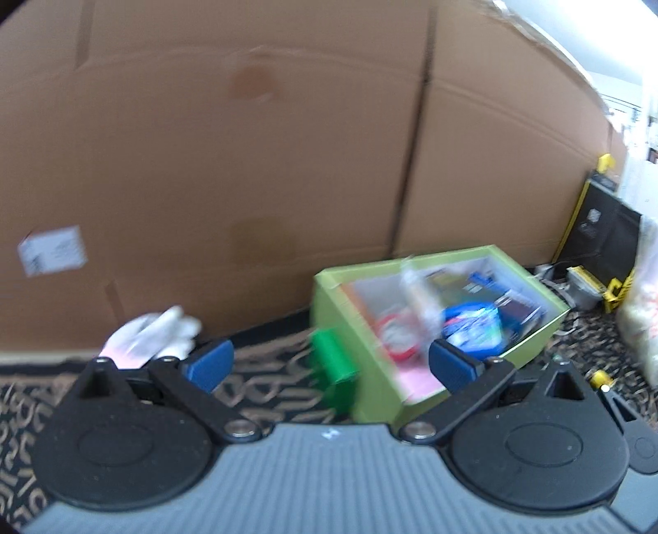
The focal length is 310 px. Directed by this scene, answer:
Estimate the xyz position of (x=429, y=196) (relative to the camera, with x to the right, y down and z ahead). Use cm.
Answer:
(12.8, -8.9, 37.5)

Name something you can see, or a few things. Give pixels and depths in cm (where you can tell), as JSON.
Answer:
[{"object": "light green box", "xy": [370, 382], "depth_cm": 23.9}, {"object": "tall cardboard wall", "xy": [288, 164], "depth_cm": 28.7}, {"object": "small grey tin", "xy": [582, 288], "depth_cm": 46.4}, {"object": "white plastic bag", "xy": [642, 321]}]

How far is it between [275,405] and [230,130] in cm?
26.2

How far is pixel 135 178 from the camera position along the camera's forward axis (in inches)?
8.98

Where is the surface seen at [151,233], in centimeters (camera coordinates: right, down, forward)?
(-17.4, -3.1, 26.0)

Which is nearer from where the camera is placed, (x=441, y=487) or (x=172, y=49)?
(x=441, y=487)

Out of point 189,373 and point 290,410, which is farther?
point 290,410

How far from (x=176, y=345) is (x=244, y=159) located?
21.2 cm

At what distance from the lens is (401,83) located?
0.28 metres

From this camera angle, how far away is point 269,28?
0.21m

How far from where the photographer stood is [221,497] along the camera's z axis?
0.131 ft

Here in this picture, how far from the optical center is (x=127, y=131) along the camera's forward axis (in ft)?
0.67

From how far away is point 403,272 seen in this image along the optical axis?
13.22 inches

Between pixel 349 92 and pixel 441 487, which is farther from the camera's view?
pixel 349 92

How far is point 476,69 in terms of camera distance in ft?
0.98

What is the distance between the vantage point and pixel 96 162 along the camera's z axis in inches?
7.96

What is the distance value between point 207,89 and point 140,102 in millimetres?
61

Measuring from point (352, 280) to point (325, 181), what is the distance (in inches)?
4.31
